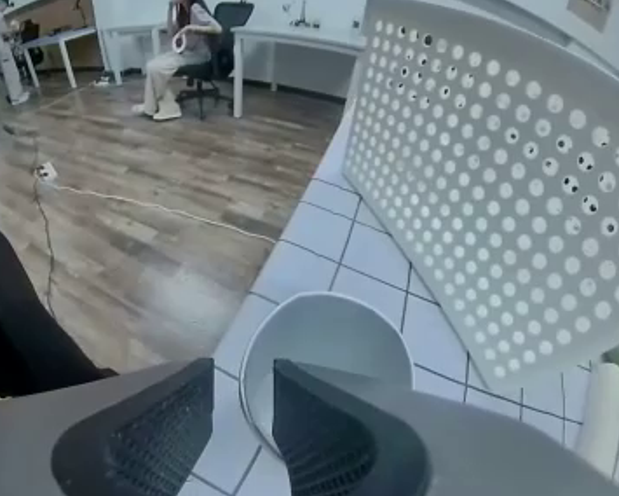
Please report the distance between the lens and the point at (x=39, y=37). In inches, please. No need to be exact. ~78 inches.
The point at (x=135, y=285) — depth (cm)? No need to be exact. ~95 centimetres.
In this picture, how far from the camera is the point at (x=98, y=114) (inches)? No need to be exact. ~72 inches.
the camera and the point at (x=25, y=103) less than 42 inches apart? No.
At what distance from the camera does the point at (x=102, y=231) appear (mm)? ~1069 millimetres.
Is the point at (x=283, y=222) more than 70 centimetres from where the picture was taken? Yes.
